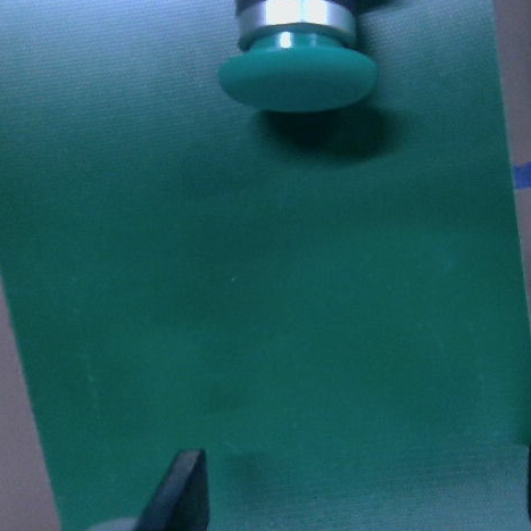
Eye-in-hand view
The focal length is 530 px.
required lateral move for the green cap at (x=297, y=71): Left.
